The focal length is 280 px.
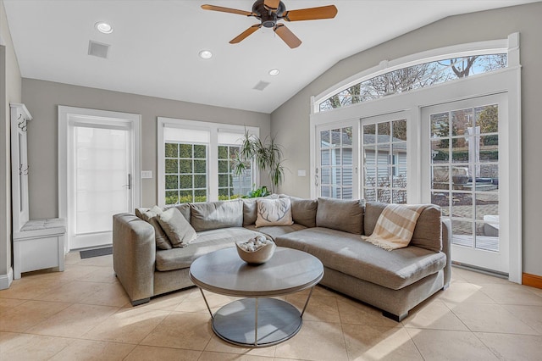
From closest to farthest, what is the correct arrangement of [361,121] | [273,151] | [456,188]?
[456,188]
[361,121]
[273,151]

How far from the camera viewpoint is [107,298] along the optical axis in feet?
8.63

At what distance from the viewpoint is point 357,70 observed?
4.31 meters

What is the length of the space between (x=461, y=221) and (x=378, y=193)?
108 centimetres

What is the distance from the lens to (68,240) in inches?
161

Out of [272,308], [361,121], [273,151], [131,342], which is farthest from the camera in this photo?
[273,151]

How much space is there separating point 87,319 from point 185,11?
3.10 meters

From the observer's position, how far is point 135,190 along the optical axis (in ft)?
14.7

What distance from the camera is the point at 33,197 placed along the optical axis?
3793mm

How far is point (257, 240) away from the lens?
227 centimetres

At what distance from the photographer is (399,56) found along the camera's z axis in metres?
3.81

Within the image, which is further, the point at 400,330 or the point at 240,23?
the point at 240,23

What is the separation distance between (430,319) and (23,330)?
312 centimetres

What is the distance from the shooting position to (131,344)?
6.33ft

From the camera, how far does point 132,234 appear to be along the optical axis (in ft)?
8.18

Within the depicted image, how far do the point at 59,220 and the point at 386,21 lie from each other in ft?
16.0

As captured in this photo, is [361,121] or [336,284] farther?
[361,121]

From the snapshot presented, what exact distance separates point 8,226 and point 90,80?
7.17 ft

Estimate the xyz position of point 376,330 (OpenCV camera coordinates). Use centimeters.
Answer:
(78, 111, 207)

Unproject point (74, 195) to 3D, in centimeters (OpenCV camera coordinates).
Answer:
(-289, 22, 414)

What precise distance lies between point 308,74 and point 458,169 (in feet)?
8.90

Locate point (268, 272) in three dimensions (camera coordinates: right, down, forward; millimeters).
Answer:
(-21, 662, 2023)

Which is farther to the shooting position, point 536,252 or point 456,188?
point 456,188
